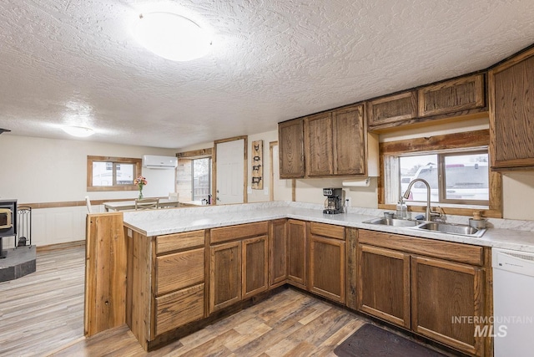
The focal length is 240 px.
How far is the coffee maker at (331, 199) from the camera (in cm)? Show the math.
Edge pixels: (332, 187), (332, 214)
True size ≈ 32.7 cm
Size in pixels = 214 - 187 = 27 px
Distance from the camera = focal length · true size / size in pixels = 240 · 32.7 / 27 = 290.7 cm
